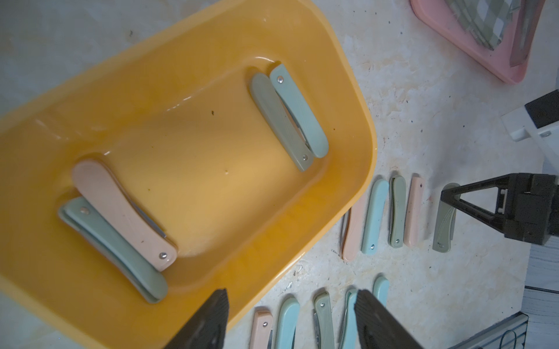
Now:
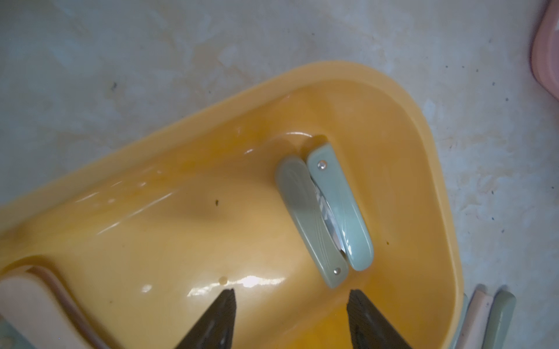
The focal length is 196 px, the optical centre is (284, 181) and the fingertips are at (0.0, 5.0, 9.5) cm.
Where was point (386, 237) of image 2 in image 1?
[332, 124]
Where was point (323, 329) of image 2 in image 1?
[304, 201]
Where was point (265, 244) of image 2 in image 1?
[252, 144]
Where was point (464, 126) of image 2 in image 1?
[375, 53]
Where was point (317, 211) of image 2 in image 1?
[283, 113]
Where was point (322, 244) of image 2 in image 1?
[291, 138]
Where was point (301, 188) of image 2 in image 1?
[269, 97]
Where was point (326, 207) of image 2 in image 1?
[288, 111]
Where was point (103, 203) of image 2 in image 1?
[134, 107]
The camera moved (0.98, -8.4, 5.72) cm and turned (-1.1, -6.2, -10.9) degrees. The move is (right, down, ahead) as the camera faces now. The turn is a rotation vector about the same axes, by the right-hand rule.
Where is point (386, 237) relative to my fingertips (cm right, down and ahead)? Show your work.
In image 1: (332, 124)
Lens distortion: small, but non-square pixels can throw off triangulation
Depth ~ 13.9 cm
Right of the camera ~ 7.3 cm
Down from the camera ~ 3.7 cm
Offset = (right, down, depth) - fingertips = (7.3, 3.7, 13.9) - (0.0, 5.0, 9.5) = (7.3, -1.3, 4.4) cm
Between the fingers? no
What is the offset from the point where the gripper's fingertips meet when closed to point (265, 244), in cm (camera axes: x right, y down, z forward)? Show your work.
In image 1: (252, 144)
Lens distortion: small
Corrected for the turn = (252, 144) rotated by (1.1, 6.2, 10.9) degrees = (281, 137)
Disparity in y = 137 - 244 = -107 px
Pixels from centre = 137 - 181 = -44 px
Depth = (focal length * move down - pixels from centre * move ahead) / disparity = (196 * (-8.4) - (-44) * 5.72) / (-107) = (-1646.4 - (-251.68)) / (-107) = -1394.72 / (-107) = 13.0 cm
Right of the camera ~ -1.2 cm
Down from the camera ~ 4.0 cm
Offset = (right, down, depth) - fingertips = (-1.2, 4.0, 13.0) - (0.0, 5.0, 9.5) = (-1.2, -1.0, 3.5) cm
Between the fingers? no
